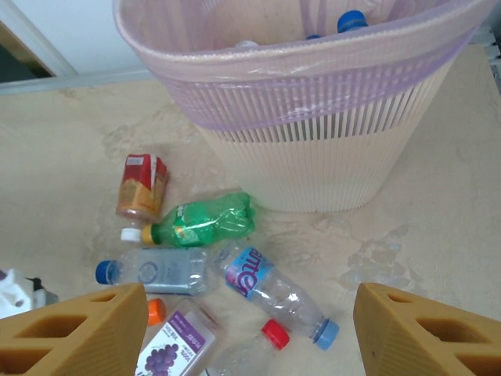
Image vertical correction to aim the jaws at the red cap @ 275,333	down
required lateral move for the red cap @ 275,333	right
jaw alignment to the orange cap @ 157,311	left: 114 mm / down: 233 mm
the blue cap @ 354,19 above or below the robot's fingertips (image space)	above
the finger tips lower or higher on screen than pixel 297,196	lower
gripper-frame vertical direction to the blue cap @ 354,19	up
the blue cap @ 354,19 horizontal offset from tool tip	right: 109 mm
